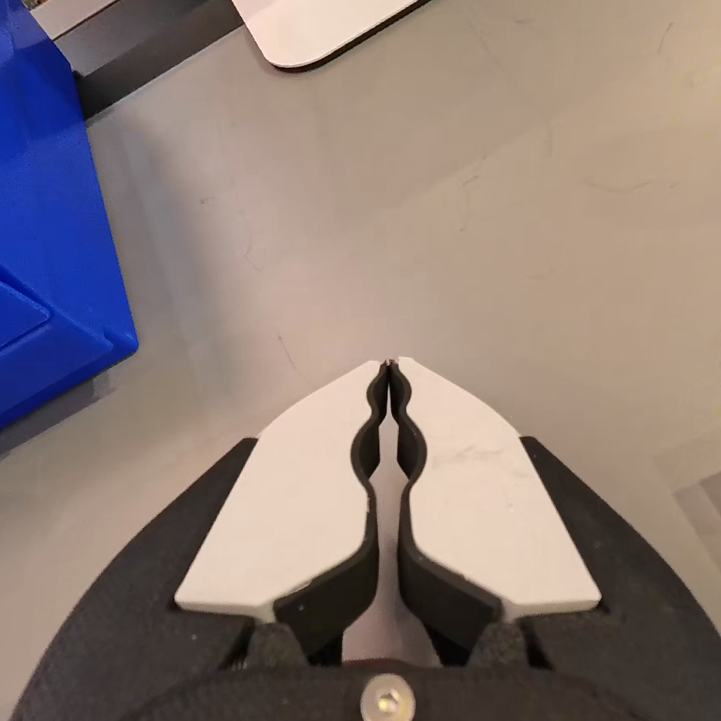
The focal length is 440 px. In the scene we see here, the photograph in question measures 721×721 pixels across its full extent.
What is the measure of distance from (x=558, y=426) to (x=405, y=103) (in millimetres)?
179

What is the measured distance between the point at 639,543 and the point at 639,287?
4.70 inches

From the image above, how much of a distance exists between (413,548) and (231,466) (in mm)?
40

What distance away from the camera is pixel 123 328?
20.9cm

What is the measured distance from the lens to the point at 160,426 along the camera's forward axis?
0.196 m

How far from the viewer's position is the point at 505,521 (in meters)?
0.071

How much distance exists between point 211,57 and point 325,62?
0.281ft

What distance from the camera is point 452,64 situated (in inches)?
9.12

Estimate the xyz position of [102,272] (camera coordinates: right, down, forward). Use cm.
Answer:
(-12.0, -3.9, 22.0)

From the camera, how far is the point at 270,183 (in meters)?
0.238

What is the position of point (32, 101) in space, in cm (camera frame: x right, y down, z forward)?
(-16.3, -12.7, 24.5)

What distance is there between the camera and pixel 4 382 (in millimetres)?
179

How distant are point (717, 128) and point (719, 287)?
7.1 centimetres

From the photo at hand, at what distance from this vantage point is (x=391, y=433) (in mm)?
161

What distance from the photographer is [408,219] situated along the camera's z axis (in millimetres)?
200

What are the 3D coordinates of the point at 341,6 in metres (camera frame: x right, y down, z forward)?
(-0.009, -0.200, 0.273)

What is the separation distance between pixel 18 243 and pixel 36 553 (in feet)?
0.415

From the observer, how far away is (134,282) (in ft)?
0.785
